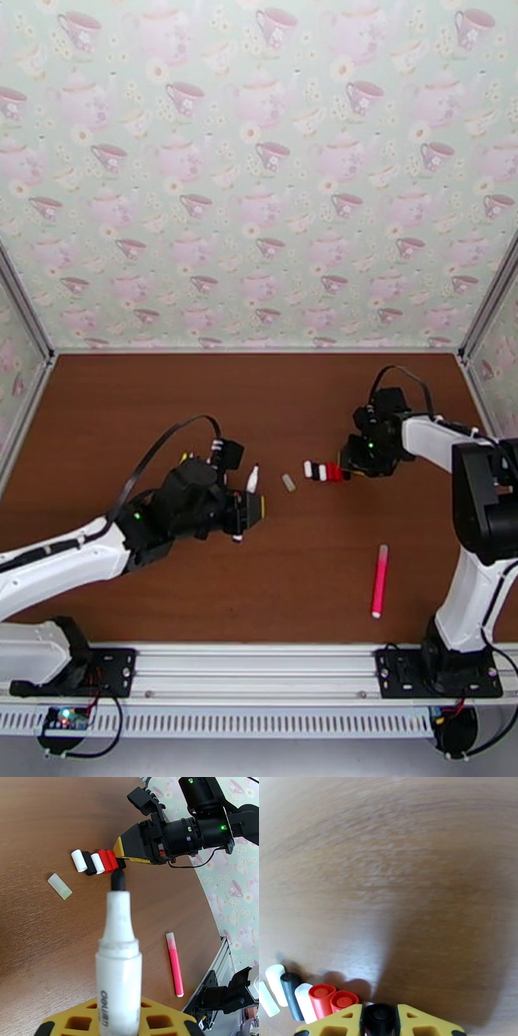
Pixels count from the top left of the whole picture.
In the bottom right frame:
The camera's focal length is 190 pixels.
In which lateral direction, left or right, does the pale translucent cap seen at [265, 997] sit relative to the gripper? left
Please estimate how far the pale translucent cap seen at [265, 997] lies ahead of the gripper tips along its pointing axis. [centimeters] 3.0
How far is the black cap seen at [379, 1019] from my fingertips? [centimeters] 1.0
